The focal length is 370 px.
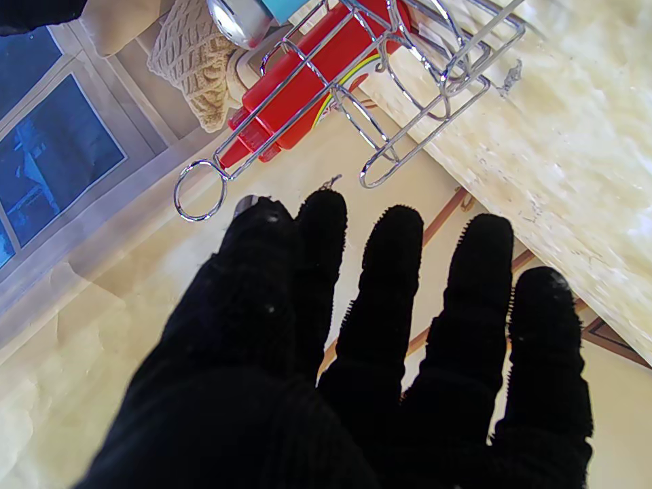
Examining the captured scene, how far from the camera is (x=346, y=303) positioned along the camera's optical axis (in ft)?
1.484

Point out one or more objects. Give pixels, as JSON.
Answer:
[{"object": "red bottle", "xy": [303, 89]}]

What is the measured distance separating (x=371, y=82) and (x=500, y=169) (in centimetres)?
17.8

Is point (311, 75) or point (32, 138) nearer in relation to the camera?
point (311, 75)

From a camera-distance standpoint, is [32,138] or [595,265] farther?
[32,138]

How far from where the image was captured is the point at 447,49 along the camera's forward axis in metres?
0.225

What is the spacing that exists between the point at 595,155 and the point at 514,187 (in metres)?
0.115

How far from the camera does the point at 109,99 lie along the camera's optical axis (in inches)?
23.53

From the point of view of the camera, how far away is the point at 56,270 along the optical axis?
1.741ft

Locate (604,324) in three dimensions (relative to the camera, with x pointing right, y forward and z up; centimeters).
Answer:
(28.1, 36.9, -8.1)

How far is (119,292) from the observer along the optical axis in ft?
1.628

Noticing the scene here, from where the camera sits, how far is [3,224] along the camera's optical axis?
592mm

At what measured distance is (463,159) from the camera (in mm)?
350

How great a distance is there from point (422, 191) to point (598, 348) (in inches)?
9.76

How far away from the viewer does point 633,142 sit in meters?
0.158

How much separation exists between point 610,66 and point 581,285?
0.249 meters

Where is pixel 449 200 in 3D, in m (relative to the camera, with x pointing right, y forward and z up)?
(0.151, 0.453, 0.053)

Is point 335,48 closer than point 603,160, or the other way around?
point 603,160
